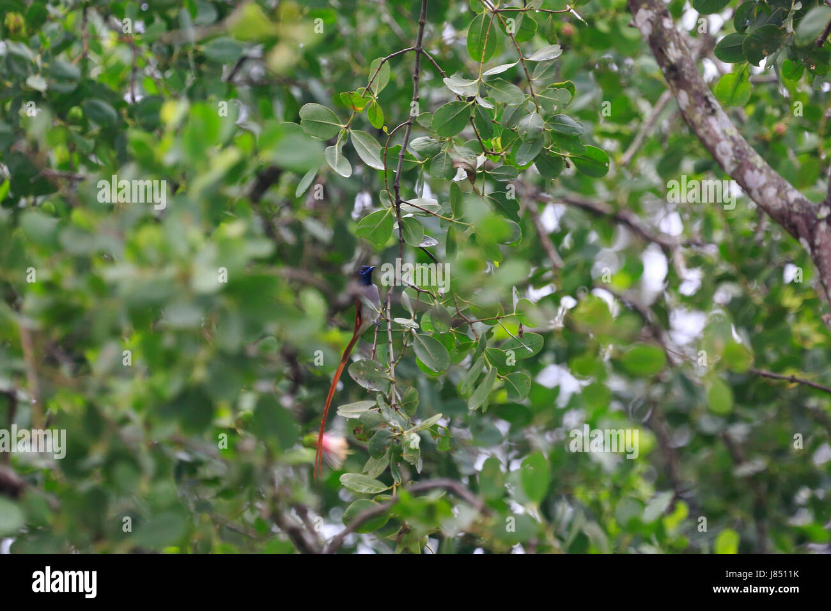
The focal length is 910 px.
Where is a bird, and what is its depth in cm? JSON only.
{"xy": [360, 325], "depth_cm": 160.3}
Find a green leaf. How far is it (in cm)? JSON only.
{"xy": [535, 476], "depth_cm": 116.1}
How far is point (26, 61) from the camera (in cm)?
188.7
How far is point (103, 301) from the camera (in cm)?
94.8
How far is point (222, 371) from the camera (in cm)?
95.3
